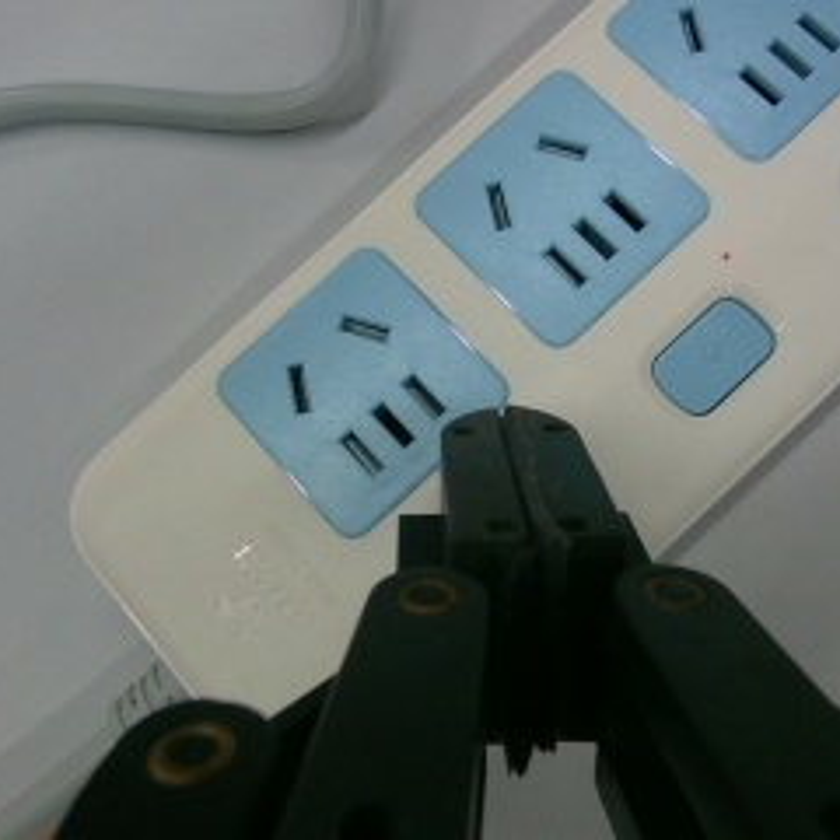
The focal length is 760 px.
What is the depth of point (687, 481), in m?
0.11
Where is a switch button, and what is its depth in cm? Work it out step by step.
Location: (712, 355)
Edges: (669, 399), (755, 313)
Size in the image = √((755 - 669)² + (399 - 313)²) = 122 px
Physical size ≈ 1.9 cm
Depth = focal length · physical size / size in the image = 760 · 1.9 / 122 = 11.8 cm
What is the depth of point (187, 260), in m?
0.16
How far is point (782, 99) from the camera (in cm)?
11.8
